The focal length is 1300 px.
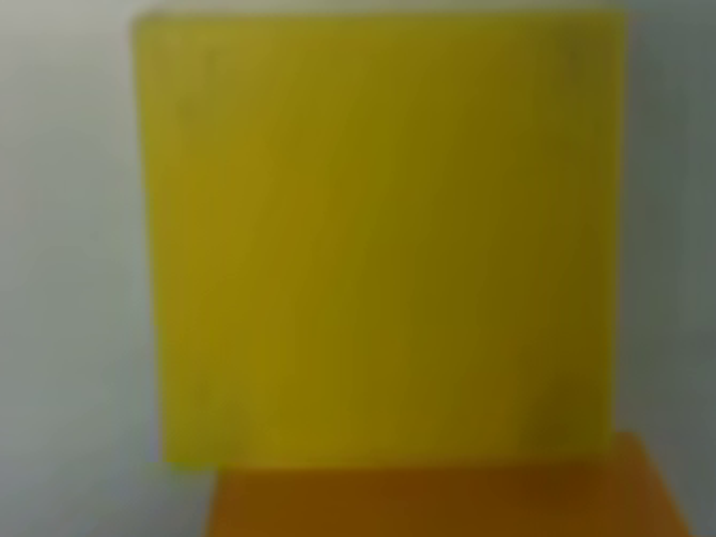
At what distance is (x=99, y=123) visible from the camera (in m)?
0.145

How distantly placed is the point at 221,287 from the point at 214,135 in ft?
0.045

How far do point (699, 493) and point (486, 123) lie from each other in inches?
2.79

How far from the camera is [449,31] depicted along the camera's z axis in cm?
11.0

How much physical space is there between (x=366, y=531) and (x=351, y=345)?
0.056ft

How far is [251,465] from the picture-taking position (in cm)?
12.3

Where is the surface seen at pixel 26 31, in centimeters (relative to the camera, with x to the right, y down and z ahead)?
(-3.5, -2.5, 14.1)

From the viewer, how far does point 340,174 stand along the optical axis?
113 millimetres

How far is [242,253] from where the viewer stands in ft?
0.379

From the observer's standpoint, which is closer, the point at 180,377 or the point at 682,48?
the point at 180,377

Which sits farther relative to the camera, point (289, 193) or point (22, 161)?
point (22, 161)

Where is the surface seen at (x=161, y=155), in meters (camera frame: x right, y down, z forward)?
(-0.017, -0.010, 0.113)

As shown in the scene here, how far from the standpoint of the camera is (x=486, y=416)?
0.400 ft

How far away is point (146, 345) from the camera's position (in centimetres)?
15.2

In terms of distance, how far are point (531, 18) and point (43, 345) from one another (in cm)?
7.2

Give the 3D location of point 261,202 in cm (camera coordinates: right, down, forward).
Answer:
(-0.8, -0.6, 11.4)

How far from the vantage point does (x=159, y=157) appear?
4.44 inches

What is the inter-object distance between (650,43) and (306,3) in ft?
0.154

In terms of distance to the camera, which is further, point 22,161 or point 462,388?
point 22,161

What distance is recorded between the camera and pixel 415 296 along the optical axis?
0.117 metres
